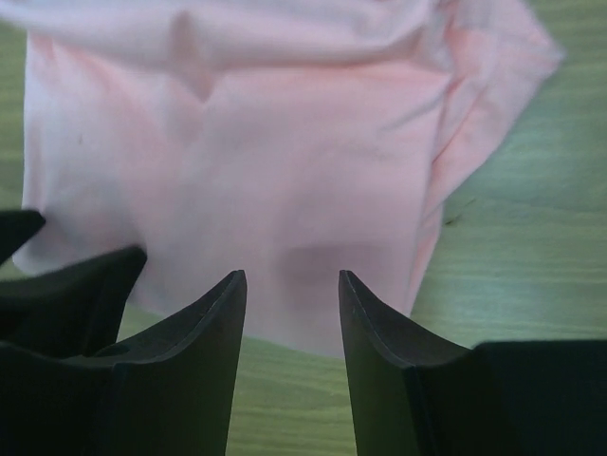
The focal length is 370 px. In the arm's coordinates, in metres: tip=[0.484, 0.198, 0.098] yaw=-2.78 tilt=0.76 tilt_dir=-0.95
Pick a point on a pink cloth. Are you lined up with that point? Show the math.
Pink cloth: pixel (287, 142)
Going straight down, the gripper lands at: (323, 247)
Gap right in the picture ≈ -0.019 m
Gap up in the picture ≈ 0.060 m
Picture right, in the arm's axes = (cos(yaw), sin(yaw)) = (cos(-2.78), sin(-2.78)) = (-0.935, -0.354)
Picture up, in the arm's axes = (-sin(yaw), cos(yaw)) = (0.354, -0.935)
Move = gap right · picture right + gap up · picture up = -0.019 · (-0.935, -0.354) + 0.060 · (0.354, -0.935) = (0.039, -0.049) m
Target = tip + move = (0.484, 0.198) + (0.039, -0.049) = (0.523, 0.149) m
Distance to move = √(0.039² + (-0.049)²) = 0.063 m
Lined up (within 0.02 m)? 0.063 ≥ 0.02, so no
